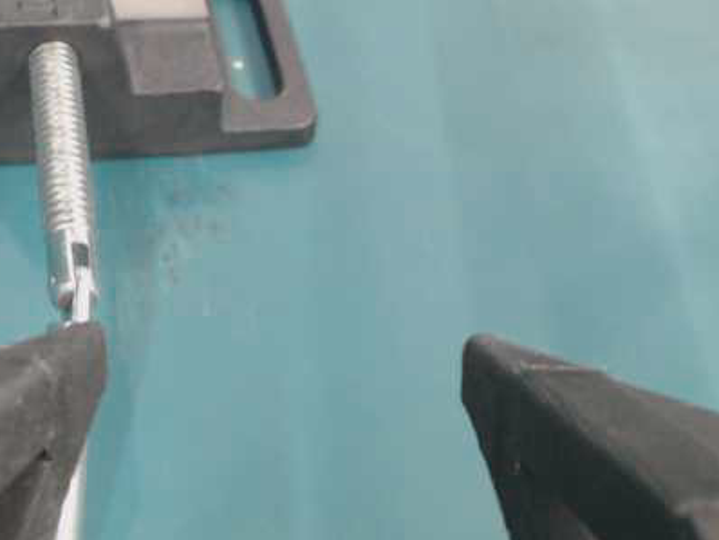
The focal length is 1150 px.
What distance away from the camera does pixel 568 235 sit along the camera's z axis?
1.238 ft

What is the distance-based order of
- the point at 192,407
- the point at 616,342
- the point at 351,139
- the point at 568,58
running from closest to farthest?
the point at 192,407, the point at 616,342, the point at 351,139, the point at 568,58

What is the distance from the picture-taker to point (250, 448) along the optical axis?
307 millimetres

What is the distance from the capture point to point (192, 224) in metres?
0.352

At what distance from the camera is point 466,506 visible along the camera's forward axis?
308mm

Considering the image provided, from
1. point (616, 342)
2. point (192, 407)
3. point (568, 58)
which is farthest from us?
point (568, 58)

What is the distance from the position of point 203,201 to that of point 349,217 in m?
0.047

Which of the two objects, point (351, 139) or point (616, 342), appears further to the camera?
point (351, 139)

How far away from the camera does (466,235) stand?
1.212 ft

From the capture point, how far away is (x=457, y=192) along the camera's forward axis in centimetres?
38.1

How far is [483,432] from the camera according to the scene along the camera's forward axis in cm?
15.9

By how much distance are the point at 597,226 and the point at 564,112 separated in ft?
0.175

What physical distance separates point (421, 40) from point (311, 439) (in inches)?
7.00

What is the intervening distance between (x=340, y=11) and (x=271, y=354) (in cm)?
15.9

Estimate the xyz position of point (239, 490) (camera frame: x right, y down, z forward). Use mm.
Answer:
(-31, 58, 298)

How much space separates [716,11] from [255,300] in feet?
0.805

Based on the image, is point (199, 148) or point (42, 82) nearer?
point (42, 82)

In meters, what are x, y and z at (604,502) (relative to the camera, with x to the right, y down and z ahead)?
(0.024, 0.023, 0.117)

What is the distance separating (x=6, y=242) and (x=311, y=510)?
0.396ft

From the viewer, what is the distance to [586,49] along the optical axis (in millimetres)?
441

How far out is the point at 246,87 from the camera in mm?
394

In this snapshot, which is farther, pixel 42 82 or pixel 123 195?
pixel 123 195

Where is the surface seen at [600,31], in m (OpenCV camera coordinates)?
(0.092, -0.091, 0.449)
